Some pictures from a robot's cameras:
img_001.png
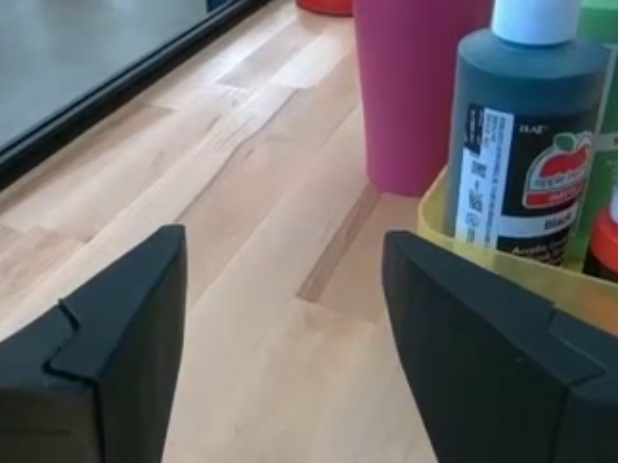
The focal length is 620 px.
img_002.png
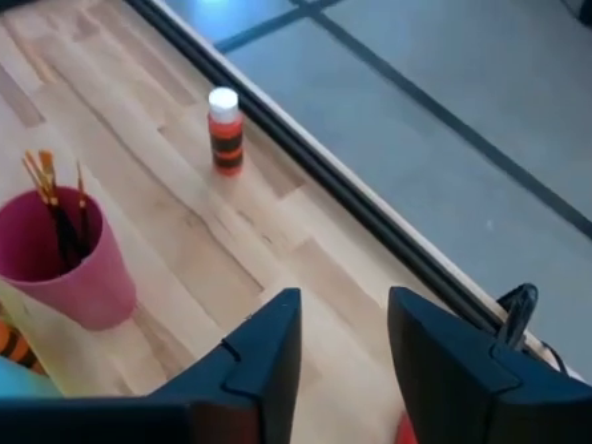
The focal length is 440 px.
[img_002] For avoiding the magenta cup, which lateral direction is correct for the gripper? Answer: right
